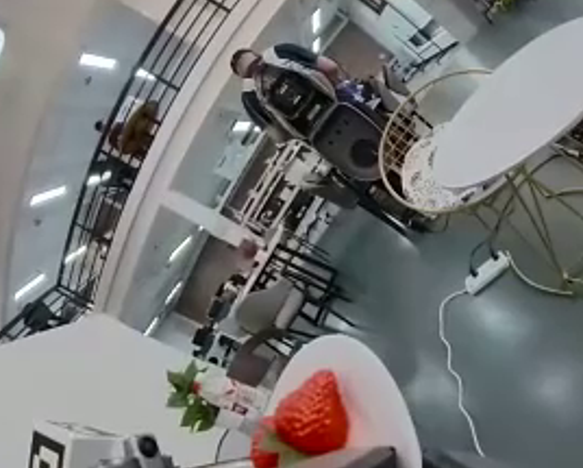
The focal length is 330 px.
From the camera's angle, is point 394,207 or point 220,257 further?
point 220,257

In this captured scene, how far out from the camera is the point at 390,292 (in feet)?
6.675

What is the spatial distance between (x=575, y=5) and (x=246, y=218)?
16.012ft

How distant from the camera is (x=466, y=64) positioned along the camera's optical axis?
141.86 inches

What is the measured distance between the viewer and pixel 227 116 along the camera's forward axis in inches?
213.64

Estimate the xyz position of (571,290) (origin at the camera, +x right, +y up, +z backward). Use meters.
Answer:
(0.876, -0.154, -0.784)

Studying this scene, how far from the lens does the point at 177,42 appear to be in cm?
477.6

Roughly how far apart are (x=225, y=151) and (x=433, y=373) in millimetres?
4600

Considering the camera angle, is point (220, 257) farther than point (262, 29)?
Yes

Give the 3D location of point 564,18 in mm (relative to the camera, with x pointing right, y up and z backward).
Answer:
(2053, 1989, -1969)

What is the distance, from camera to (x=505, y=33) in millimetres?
3016

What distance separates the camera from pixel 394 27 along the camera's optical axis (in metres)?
5.339

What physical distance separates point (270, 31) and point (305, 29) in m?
1.273

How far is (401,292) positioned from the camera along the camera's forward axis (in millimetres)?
1908

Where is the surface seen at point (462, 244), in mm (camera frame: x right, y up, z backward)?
(870, -35, -1554)

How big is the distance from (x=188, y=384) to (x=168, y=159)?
179.69 inches

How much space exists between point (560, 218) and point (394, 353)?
106.7 centimetres

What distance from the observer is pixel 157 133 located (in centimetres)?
505.4

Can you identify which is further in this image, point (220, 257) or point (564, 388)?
point (220, 257)

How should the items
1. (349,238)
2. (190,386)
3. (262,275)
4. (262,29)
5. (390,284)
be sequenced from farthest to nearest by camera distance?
(262,29), (349,238), (262,275), (390,284), (190,386)

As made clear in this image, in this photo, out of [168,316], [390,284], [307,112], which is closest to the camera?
[307,112]

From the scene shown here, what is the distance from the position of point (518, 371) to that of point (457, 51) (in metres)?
5.070

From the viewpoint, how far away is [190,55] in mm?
4845
